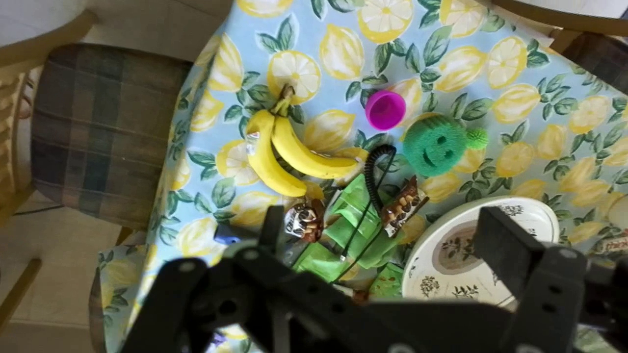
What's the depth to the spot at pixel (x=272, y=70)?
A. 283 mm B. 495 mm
B. 495 mm
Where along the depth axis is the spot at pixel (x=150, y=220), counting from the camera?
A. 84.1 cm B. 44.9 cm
A. 84.1 cm
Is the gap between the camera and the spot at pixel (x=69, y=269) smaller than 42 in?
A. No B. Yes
A. No
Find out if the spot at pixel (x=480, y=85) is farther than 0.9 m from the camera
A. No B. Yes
A. No
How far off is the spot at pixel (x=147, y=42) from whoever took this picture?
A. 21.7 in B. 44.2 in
B. 44.2 in
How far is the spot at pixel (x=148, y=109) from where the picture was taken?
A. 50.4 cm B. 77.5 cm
B. 77.5 cm
